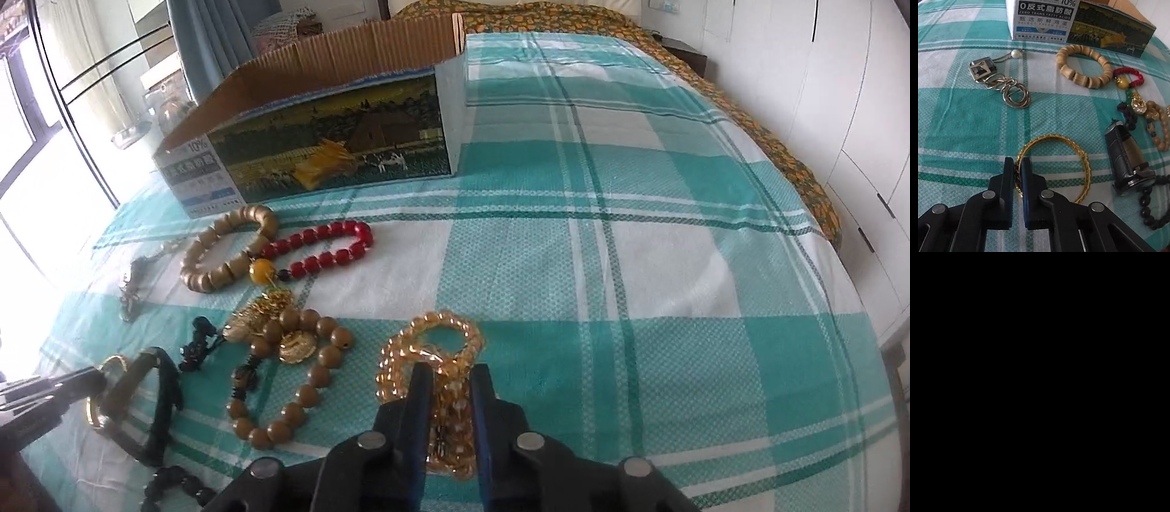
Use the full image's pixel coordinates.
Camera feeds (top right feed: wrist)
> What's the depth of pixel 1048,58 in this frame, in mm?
Approx. 206 millimeters.
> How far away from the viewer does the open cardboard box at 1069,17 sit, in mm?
Approx. 194 millimeters.
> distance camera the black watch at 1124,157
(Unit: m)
Approx. 0.123 meters.
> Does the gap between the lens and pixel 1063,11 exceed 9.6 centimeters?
Yes.
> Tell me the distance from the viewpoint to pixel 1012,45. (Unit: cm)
Approx. 20.6 centimeters.
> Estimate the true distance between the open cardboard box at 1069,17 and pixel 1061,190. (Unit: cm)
Approx. 21.9 centimeters.
